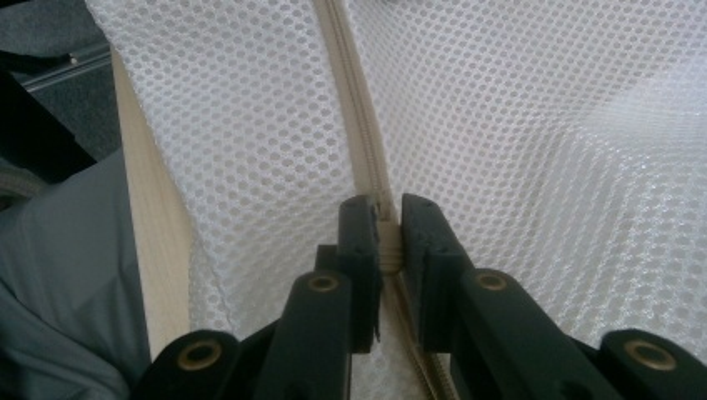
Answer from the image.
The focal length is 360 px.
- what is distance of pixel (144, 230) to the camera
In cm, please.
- 16.4 centimetres.
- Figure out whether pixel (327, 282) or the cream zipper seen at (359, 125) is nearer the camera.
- Pixel (327, 282).
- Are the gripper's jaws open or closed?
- Nearly closed, on the zip
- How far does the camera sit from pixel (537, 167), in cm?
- 14.4 centimetres.
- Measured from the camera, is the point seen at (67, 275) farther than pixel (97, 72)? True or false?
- False.
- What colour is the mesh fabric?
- White
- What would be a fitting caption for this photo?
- A gripper holds the zip of a piece of mesh fabric lying on a table.
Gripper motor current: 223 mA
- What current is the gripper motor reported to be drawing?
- The gripper motor is drawing 223 mA.
